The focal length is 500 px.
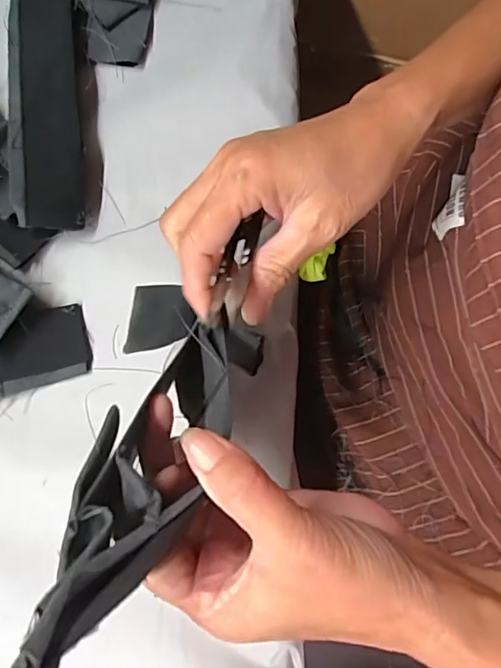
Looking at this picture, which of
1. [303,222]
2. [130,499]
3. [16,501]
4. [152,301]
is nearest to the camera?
[130,499]

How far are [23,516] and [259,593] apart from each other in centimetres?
16.8

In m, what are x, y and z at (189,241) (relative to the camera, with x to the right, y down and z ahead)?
(-0.028, -0.043, 0.222)

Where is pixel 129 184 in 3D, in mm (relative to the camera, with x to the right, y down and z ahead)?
(-82, -101, 319)

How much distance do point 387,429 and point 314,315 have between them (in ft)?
0.287

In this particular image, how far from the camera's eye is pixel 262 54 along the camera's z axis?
33.3cm

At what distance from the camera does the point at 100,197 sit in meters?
0.320

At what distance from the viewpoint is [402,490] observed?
0.351 meters

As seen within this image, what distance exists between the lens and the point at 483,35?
0.249m

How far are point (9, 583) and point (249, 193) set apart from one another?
0.259 m

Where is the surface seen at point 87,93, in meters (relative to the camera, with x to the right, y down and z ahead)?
(-0.113, -0.167, 0.315)

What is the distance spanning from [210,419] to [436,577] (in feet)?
0.353

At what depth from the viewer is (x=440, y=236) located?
32.0cm

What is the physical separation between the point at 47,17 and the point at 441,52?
26.4 cm

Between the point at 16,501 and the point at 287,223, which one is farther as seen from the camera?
the point at 16,501

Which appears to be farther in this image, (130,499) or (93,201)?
(93,201)

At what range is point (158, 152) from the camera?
32.0 centimetres

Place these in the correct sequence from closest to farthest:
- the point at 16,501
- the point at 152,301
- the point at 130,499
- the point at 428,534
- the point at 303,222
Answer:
1. the point at 130,499
2. the point at 303,222
3. the point at 152,301
4. the point at 16,501
5. the point at 428,534

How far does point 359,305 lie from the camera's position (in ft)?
1.243

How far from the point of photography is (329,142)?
8.50 inches

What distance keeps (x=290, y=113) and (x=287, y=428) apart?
8.12 inches

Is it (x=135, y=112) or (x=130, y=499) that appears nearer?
(x=130, y=499)

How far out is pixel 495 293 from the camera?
0.767ft
